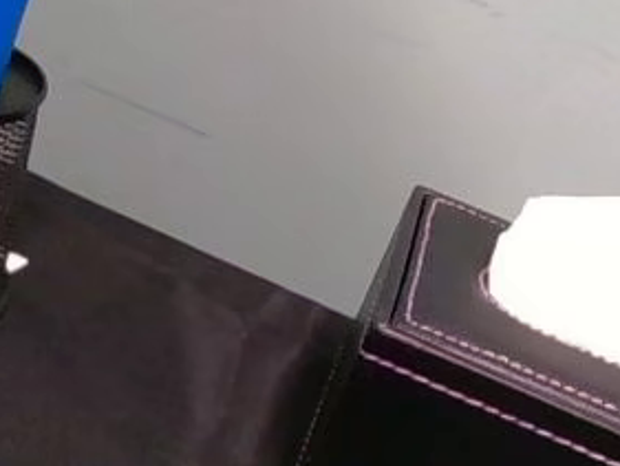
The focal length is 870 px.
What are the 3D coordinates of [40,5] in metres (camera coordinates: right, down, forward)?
(-0.225, -0.190, 0.708)

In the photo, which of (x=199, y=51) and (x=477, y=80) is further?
(x=199, y=51)

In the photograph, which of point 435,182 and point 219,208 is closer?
point 435,182

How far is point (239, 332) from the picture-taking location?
0.393 m

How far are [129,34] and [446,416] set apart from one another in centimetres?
52.5

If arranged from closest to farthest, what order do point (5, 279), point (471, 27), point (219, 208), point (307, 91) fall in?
point (5, 279), point (471, 27), point (307, 91), point (219, 208)

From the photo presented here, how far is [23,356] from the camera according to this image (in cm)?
32.6

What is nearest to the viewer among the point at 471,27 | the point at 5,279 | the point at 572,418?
the point at 572,418

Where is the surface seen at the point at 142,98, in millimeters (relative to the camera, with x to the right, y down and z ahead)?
(-140, -112, 715)

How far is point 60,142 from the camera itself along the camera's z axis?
75.1 cm

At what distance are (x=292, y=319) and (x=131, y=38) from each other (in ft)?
1.217

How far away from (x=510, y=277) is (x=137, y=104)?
1.604 feet

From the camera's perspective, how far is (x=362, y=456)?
0.268 metres

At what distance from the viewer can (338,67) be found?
26.17 inches

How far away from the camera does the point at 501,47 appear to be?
0.630m

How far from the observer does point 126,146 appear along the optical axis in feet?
2.413

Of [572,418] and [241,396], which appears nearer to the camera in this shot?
[572,418]

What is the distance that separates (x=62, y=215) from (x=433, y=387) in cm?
24.2

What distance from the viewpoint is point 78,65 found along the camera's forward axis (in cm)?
71.8

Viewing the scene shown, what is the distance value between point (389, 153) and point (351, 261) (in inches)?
3.88

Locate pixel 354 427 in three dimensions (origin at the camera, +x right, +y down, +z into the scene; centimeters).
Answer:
(1.3, 5.9, 26.5)

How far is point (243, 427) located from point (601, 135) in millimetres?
403

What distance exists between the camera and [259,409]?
35.0 cm
